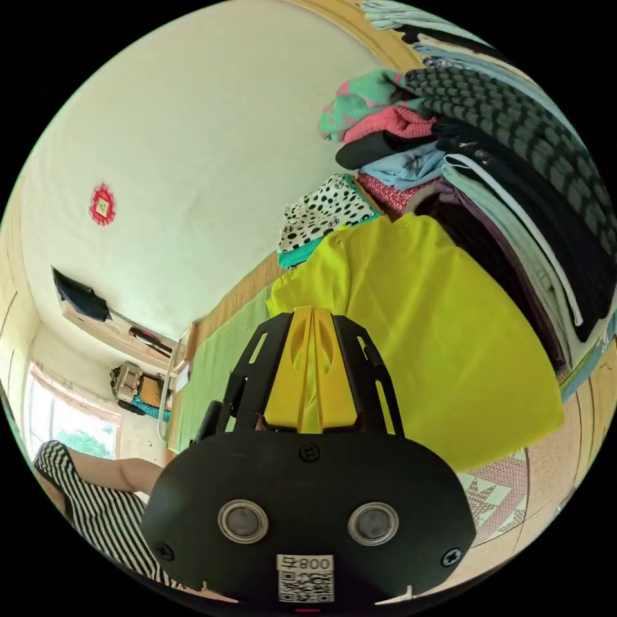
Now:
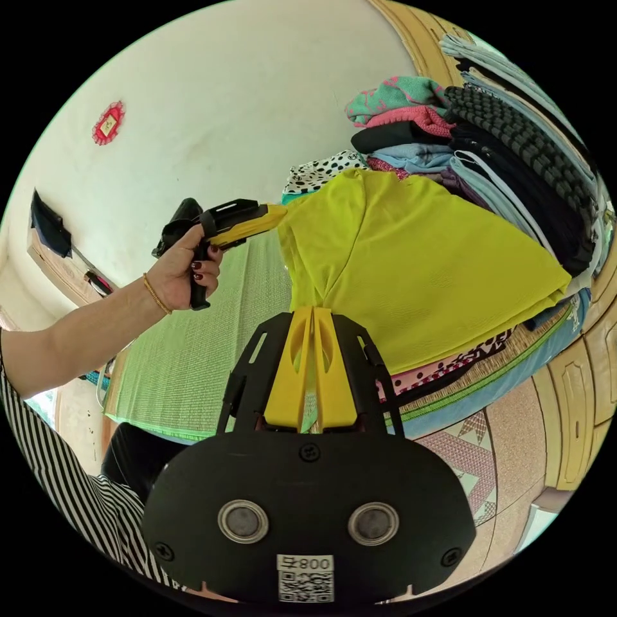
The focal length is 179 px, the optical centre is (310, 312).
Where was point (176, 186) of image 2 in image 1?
[188, 247]
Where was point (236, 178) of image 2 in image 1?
[239, 229]
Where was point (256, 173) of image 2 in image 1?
[255, 219]
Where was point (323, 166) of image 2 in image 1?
[314, 202]
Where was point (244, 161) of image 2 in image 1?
[240, 212]
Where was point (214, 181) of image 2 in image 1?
[219, 236]
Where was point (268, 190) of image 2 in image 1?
[270, 230]
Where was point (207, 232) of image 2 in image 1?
moved
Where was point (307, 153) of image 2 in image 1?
[297, 186]
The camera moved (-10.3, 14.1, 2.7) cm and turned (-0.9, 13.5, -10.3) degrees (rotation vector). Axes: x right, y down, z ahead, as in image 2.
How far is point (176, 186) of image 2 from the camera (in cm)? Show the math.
In image 1: (188, 247)
Lens distortion: too large to triangulate
Depth by eye ≈ 63.4 cm
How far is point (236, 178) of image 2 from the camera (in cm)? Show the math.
In image 1: (239, 229)
Lens distortion: too large to triangulate
Depth by eye ≈ 69.6 cm
